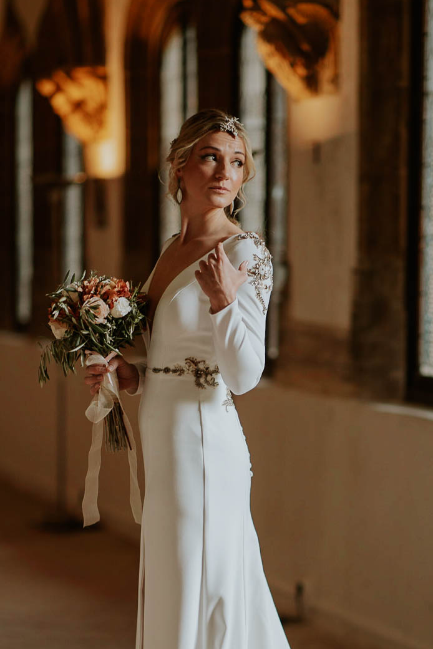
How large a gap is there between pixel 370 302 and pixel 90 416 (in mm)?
2912

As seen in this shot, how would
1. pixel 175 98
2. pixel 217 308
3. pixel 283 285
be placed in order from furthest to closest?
pixel 175 98 → pixel 283 285 → pixel 217 308

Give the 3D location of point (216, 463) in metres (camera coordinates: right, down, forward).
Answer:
(0.00, 0.36, 3.68)

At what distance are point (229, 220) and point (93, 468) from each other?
0.77m

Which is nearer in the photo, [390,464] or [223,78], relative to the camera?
[390,464]

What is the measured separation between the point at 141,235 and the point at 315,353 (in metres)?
2.89

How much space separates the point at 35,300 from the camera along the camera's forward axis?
11656 millimetres

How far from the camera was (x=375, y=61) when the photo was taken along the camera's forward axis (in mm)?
6397

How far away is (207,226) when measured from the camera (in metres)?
3.74

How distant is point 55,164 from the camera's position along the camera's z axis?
11.5m

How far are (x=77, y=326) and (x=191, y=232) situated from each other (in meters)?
0.39

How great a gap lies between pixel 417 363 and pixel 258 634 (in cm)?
290

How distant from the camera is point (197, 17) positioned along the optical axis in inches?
328

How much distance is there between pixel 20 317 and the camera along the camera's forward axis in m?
12.1

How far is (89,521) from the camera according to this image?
3861 mm

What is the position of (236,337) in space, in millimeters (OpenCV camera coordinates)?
(48, 32, 3515)

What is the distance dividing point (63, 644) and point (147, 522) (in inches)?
117

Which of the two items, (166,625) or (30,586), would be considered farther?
(30,586)

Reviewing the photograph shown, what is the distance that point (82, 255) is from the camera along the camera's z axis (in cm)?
1075

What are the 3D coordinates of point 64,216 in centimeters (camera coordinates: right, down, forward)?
(-120, -85, 1135)

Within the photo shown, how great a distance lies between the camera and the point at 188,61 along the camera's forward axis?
9.12 metres

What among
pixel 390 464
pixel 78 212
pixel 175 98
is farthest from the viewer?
pixel 78 212

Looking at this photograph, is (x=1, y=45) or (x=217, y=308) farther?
(x=1, y=45)
